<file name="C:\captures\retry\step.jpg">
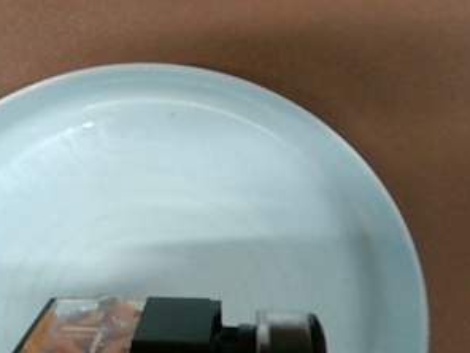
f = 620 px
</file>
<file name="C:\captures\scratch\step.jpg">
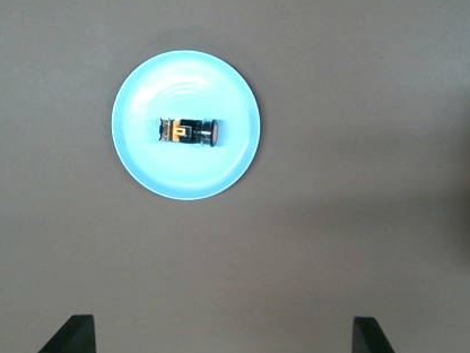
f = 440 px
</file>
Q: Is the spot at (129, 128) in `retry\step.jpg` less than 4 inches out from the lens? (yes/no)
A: No
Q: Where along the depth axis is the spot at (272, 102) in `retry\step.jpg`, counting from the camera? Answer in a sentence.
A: In camera coordinates, the spot at (272, 102) in `retry\step.jpg` has a depth of 7.5 inches.
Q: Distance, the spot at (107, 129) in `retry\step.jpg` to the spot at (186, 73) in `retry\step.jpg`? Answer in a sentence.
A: The vector from the spot at (107, 129) in `retry\step.jpg` to the spot at (186, 73) in `retry\step.jpg` has a length of 1.3 inches.
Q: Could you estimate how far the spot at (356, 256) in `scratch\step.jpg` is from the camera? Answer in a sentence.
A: The spot at (356, 256) in `scratch\step.jpg` appears at a camera distance of 23.0 inches.
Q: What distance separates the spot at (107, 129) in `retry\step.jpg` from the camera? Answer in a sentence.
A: Relative to the camera, the spot at (107, 129) in `retry\step.jpg` sits at a depth of 7.8 inches.
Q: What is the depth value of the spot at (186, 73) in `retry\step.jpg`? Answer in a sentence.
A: The spot at (186, 73) in `retry\step.jpg` lies at roughly 7.3 inches from the camera.
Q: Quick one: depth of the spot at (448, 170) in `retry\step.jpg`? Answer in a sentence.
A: From where the picture was taken, the spot at (448, 170) in `retry\step.jpg` is about 8.6 inches away.
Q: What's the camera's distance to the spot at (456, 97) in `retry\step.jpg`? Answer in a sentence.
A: The distance between the lens and the spot at (456, 97) in `retry\step.jpg` is 8.4 inches.
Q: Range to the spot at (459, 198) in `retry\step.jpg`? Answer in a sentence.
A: Along the camera's viewing axis, the spot at (459, 198) in `retry\step.jpg` is 8.6 inches out.
